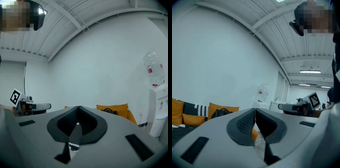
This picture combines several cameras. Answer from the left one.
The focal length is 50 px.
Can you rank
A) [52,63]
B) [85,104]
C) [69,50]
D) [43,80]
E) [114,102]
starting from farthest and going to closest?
[52,63] → [43,80] → [69,50] → [85,104] → [114,102]

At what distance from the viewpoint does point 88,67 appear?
3.196 ft

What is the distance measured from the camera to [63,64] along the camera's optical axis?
129.9 centimetres

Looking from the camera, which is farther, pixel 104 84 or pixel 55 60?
pixel 55 60

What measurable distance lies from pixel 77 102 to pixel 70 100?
0.215 m

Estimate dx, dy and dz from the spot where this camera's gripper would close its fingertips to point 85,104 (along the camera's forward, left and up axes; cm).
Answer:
(91.1, -5.9, -37.9)

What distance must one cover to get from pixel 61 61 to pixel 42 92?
3.897 ft

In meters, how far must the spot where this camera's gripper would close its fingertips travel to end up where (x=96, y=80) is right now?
0.849

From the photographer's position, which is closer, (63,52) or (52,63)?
(63,52)

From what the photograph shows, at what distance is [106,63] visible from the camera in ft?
2.674

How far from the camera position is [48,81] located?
1.539 metres

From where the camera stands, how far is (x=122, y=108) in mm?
594

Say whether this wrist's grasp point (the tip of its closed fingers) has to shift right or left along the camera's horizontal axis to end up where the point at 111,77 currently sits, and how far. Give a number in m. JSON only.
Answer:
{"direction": "right", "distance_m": 0.486}

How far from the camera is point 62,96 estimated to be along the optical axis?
135.1cm

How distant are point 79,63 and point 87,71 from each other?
27.9 cm

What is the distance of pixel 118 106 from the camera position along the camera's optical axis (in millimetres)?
649

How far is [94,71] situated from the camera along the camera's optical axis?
92.2 cm

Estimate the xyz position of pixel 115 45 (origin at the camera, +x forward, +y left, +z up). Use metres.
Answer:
(0.700, -0.585, 0.700)

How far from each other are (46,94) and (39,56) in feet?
4.672

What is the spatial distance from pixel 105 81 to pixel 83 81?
43.0 centimetres

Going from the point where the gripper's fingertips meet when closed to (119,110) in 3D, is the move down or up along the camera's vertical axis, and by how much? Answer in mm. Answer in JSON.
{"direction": "down", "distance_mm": 330}

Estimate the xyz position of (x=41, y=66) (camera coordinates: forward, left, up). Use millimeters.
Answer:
(1367, 1540, 627)

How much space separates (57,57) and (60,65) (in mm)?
369

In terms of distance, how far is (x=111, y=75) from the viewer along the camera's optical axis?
781 millimetres

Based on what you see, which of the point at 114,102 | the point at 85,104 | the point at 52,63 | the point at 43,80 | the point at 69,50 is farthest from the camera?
the point at 52,63

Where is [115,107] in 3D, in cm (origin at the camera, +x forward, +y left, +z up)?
(65.9, -48.8, -35.6)

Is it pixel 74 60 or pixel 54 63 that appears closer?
pixel 74 60
